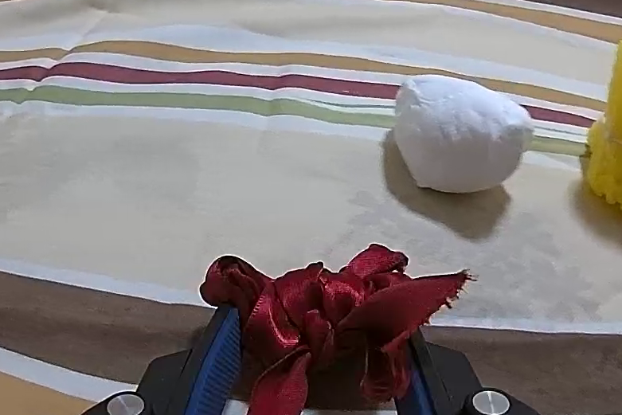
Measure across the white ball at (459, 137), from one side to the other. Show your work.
Physical span ~ 4.1 cm
Edges: (449, 192), (471, 82)
Apparent span = sqrt((471 - 449)**2 + (192 - 82)**2) = 112 px
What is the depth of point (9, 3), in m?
0.29
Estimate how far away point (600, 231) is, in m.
0.17
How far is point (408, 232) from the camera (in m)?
0.17
